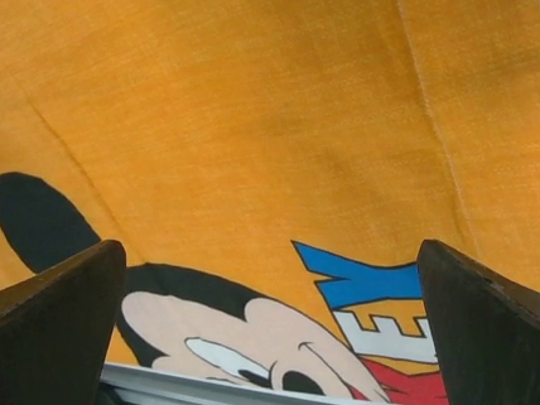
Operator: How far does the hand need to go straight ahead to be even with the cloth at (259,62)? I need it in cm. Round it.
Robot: Around 10cm forward.
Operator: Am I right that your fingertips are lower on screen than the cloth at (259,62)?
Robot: Yes.
